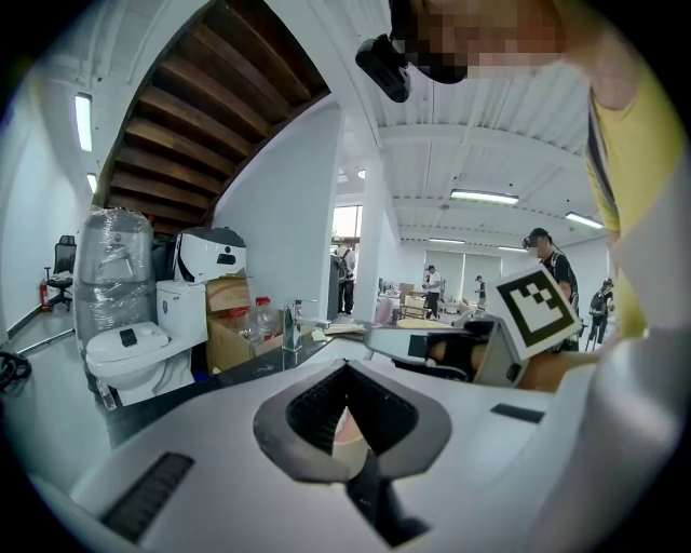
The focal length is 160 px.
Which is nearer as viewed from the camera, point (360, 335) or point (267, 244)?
point (360, 335)

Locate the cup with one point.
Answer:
(347, 427)

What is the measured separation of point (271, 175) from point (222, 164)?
599 mm

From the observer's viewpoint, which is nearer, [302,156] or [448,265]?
[302,156]

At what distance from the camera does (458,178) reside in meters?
2.22

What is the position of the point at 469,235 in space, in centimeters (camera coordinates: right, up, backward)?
(331.0, 112.0, -365.8)

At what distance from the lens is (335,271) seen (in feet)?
6.37

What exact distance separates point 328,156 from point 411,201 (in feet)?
8.84

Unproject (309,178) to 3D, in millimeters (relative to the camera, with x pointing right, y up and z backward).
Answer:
(-292, 823, -1214)

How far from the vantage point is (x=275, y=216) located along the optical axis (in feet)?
4.35

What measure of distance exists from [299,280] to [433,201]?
10.878 feet

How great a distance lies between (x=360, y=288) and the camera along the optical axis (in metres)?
1.97

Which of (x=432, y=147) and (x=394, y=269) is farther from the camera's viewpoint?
(x=394, y=269)

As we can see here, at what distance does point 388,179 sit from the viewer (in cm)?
263.8

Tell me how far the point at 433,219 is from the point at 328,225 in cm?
370.4

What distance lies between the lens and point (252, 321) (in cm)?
104.9

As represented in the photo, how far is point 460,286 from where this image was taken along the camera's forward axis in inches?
156.10

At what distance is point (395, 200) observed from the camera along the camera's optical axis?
11.018 ft
